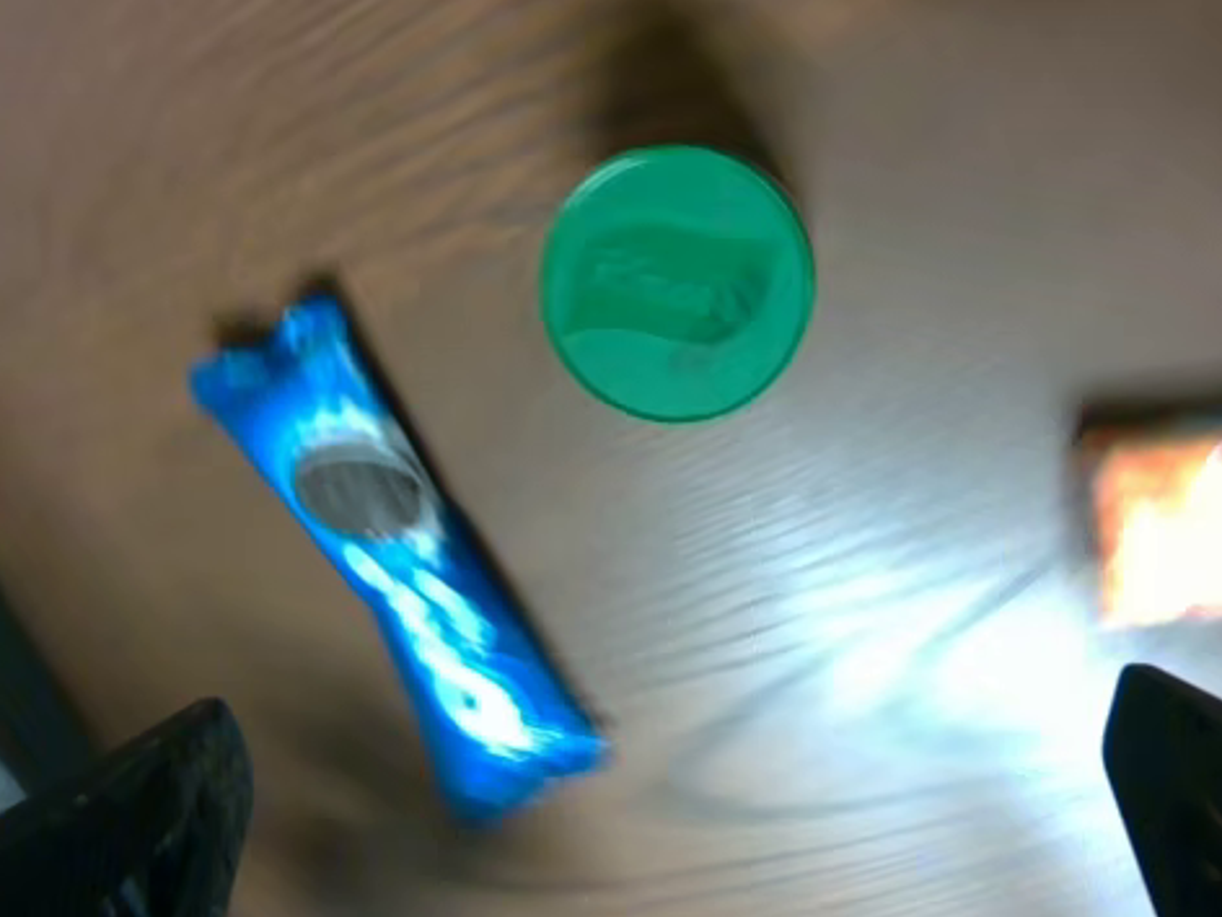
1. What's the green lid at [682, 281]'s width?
Approximately 6.4 cm.
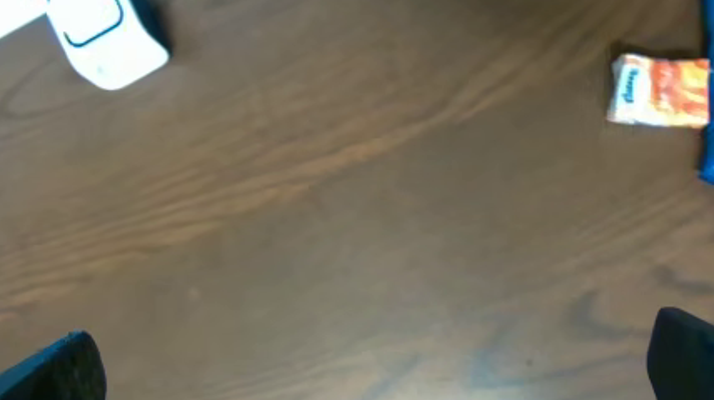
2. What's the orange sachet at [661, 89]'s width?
Approximately 7.1 cm.
